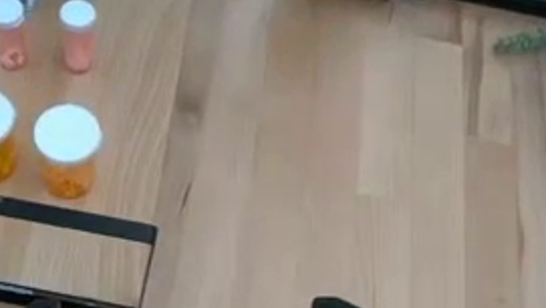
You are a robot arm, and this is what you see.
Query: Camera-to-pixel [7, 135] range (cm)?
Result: ~41.3cm.
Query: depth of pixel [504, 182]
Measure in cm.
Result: ~63.6cm.
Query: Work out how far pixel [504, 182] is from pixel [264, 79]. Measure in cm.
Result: ~23.3cm.
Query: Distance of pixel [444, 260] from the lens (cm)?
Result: ~58.0cm.
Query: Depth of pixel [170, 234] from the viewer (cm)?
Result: ~52.8cm.
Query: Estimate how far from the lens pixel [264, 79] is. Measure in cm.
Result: ~62.9cm.
